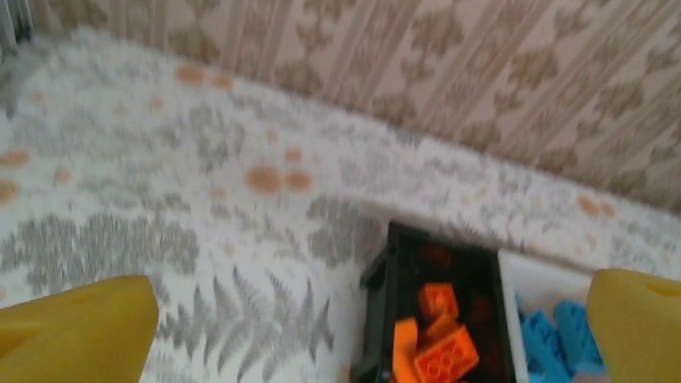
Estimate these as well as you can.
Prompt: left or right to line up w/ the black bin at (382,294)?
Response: Right.

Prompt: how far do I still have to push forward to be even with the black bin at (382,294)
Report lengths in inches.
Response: About 8.4 inches, forward only.

